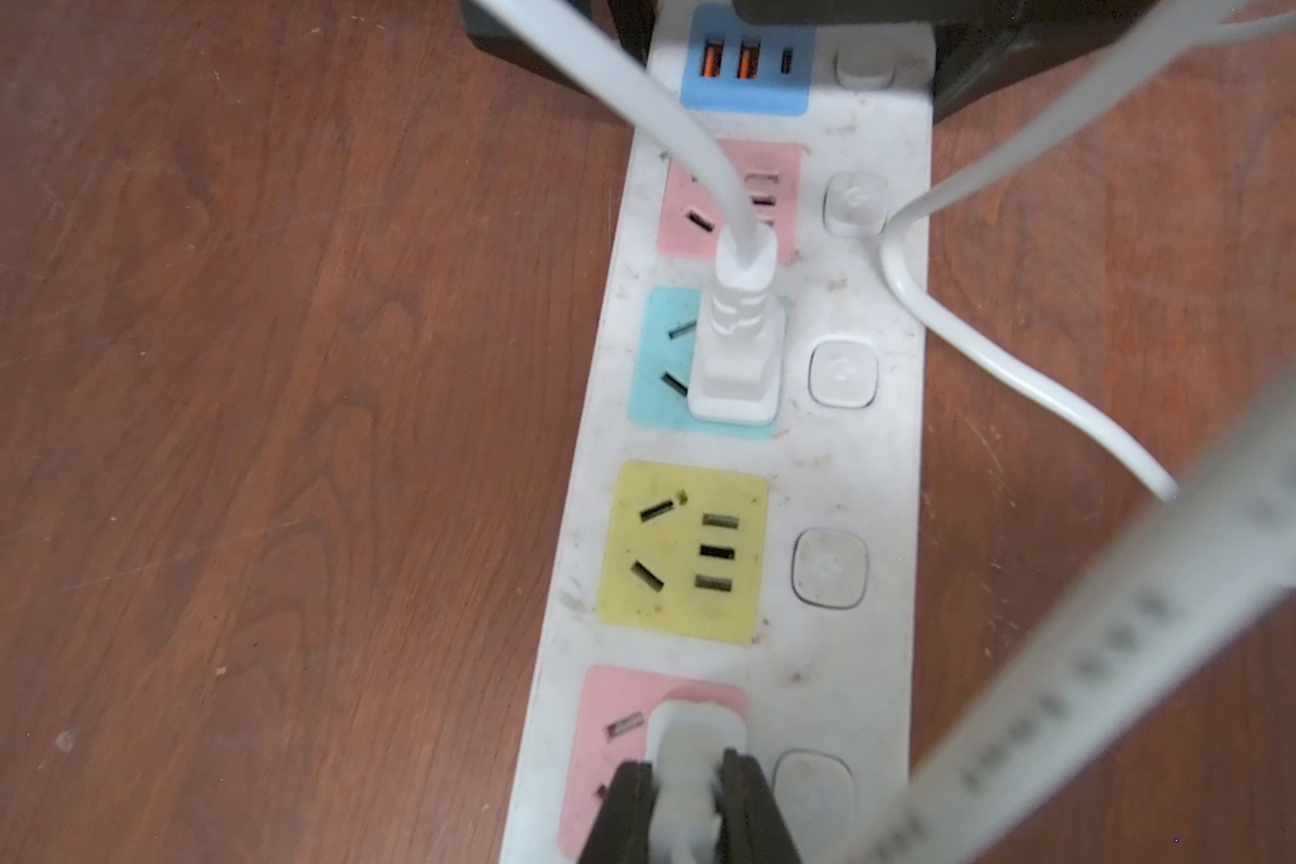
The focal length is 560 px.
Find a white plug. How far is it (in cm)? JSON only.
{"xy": [736, 375], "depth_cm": 11.8}
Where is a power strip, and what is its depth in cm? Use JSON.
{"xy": [736, 537], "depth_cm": 12.1}
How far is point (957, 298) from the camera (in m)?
0.16
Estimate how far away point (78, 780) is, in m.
0.15
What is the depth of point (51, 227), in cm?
19.0
